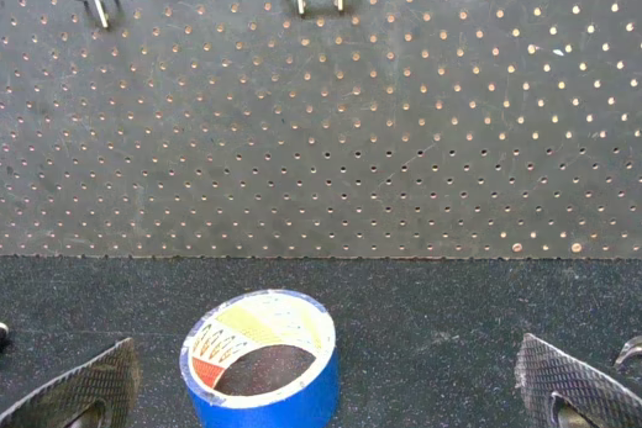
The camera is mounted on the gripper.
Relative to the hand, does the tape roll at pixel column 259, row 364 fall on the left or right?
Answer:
left
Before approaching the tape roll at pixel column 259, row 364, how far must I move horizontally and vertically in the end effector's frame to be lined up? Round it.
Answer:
left by 5 cm and down by 16 cm
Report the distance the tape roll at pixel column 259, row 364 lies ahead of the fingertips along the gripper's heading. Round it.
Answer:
roughly 13 cm
